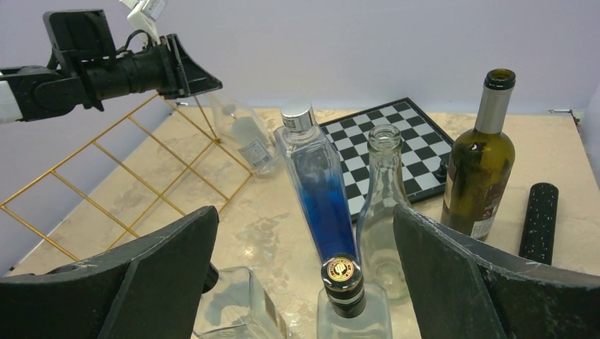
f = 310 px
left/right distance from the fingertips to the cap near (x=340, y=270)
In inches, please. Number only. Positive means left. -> -1
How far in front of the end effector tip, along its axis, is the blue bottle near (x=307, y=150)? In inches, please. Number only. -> 6
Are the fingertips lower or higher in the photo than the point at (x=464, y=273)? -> higher
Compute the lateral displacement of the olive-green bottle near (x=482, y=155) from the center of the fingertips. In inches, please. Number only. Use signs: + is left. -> -8
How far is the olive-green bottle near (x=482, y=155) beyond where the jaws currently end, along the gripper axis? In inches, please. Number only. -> 7
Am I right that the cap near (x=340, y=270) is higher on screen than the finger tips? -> no
